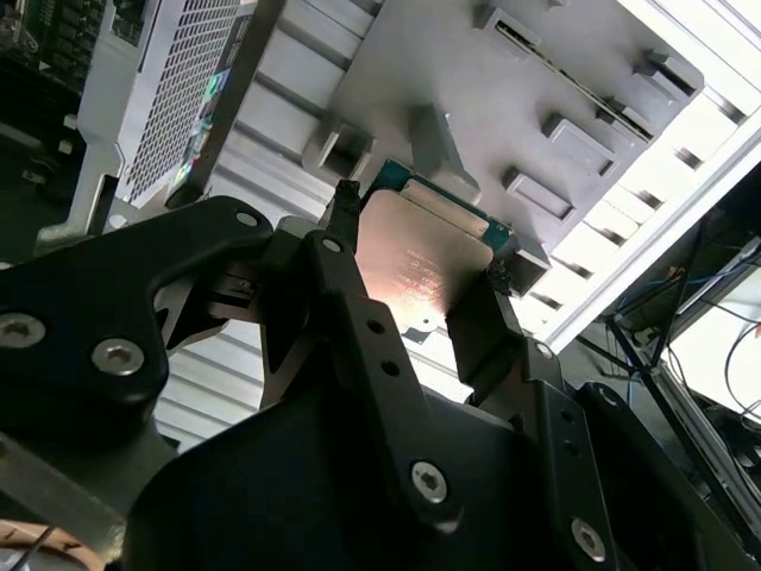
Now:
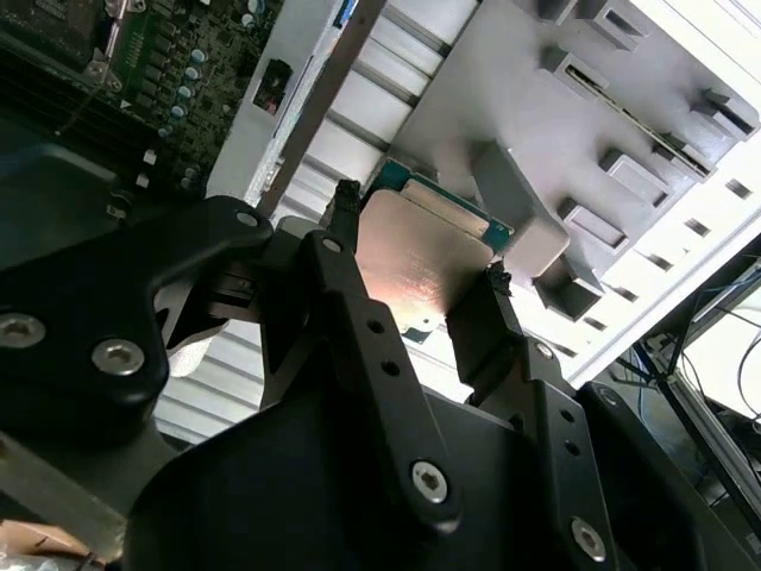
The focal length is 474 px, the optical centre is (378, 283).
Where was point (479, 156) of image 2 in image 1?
[417, 122]
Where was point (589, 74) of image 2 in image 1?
[520, 31]
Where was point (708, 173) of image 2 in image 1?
[651, 137]
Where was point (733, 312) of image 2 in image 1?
[719, 305]
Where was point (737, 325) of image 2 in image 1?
[724, 318]
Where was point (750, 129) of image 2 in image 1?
[692, 90]
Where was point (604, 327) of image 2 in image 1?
[559, 306]
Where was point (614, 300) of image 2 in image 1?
[566, 276]
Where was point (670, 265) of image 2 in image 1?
[623, 240]
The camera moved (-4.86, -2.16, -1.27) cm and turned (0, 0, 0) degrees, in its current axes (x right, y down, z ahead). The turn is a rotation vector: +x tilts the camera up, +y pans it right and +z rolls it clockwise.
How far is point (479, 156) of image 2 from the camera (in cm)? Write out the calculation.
Same point in image 1: (417, 122)
Lens distortion: small
Corrected for the turn = (417, 122) rotated by (0, 0, 0) degrees = (417, 122)
Shift in x = 417 - 479 = -62 px
Pixels from centre = 417 - 378 = 39 px
Depth = (focal length * move right - pixels from centre * move ahead) / shift = (474 * (-4.86) - 39 * (-1.27)) / (-62) = (-2303.64 - (-49.53)) / (-62) = -2254.11 / (-62) = 36.4 cm
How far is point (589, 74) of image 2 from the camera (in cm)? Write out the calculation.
Same point in image 1: (520, 31)
Lens distortion: small
Corrected for the turn = (520, 31) rotated by (0, 0, 0) degrees = (520, 31)
Shift in x = 520 - 589 = -69 px
Pixels from centre = 520 - 378 = 142 px
Depth = (focal length * move right - pixels from centre * move ahead) / shift = (474 * (-4.86) - 142 * (-1.27)) / (-69) = (-2303.64 - (-180.34)) / (-69) = -2123.3 / (-69) = 30.8 cm
